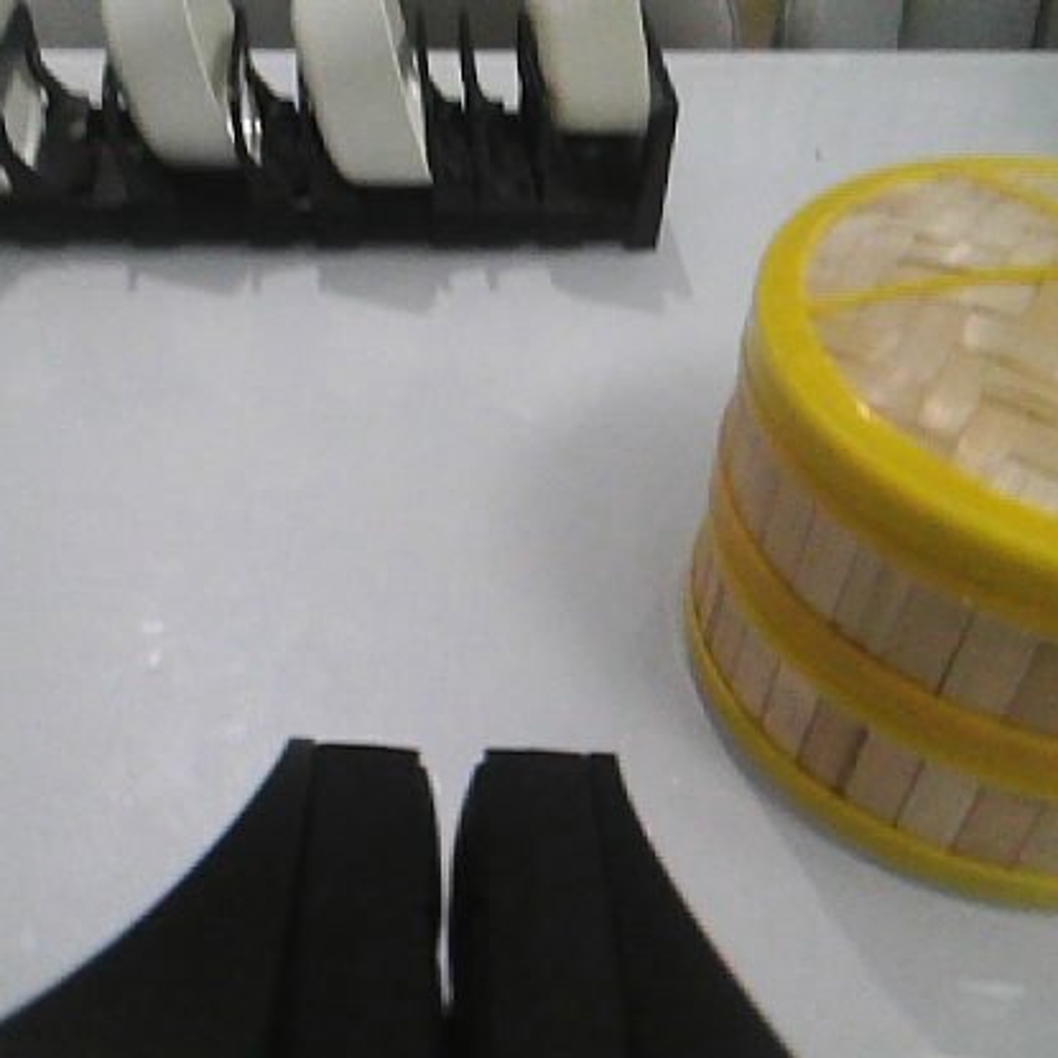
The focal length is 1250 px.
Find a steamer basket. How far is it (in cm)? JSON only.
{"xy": [977, 605], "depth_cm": 34.0}
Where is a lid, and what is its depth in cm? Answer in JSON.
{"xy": [1005, 355], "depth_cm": 36.0}
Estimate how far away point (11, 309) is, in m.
0.620
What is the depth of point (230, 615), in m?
0.482
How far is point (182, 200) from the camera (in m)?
0.651
